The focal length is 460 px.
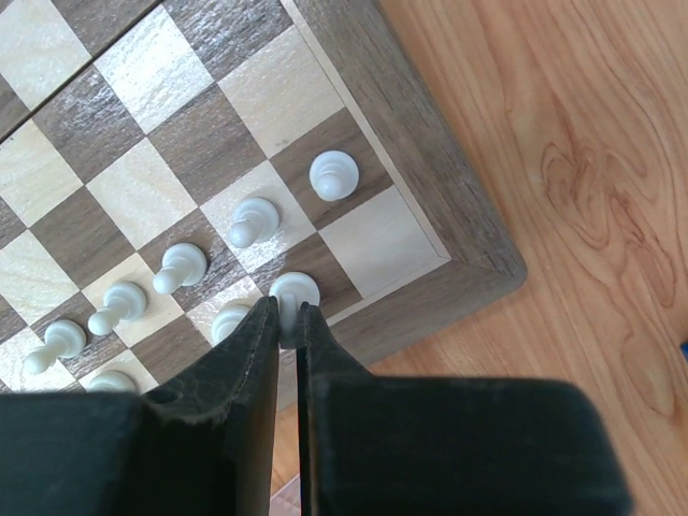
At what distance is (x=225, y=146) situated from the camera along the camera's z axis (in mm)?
152

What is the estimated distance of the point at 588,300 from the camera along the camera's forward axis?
19.2 centimetres

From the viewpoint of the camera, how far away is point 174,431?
0.132ft

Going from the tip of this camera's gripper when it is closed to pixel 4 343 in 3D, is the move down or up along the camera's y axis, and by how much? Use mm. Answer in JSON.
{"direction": "down", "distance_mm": 19}

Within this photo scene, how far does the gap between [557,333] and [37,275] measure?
0.21 metres

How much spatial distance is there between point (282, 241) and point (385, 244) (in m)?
0.04

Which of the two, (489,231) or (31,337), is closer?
(489,231)

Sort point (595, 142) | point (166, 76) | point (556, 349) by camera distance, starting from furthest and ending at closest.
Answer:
point (556, 349) > point (595, 142) > point (166, 76)

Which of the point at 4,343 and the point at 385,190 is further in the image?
the point at 4,343

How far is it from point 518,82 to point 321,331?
117mm

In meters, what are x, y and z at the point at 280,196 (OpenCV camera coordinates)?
(-0.022, -0.021, 0.157)

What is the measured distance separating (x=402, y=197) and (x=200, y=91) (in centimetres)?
7.5

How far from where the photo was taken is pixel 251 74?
145 millimetres

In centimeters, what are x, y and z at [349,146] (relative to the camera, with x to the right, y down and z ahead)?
(0.2, -3.6, 15.1)

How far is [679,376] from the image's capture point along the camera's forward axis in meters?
0.20

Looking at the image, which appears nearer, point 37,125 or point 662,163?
point 37,125

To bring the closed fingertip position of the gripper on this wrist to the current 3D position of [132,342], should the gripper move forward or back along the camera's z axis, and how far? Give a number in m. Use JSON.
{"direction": "forward", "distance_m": 0.030}

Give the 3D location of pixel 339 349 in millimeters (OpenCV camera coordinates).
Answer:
(-1, 20, 101)

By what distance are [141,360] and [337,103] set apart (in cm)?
12.6

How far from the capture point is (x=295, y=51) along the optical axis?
0.14 meters

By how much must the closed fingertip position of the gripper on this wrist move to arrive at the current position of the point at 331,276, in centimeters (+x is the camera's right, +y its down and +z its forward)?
(1.3, -1.0, 1.8)

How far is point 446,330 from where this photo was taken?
19.9 cm

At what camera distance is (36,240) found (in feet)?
0.54

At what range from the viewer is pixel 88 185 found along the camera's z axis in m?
0.16

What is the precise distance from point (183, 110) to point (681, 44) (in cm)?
16.7

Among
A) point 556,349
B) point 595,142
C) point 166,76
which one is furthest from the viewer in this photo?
point 556,349

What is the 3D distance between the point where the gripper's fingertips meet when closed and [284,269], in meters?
0.02
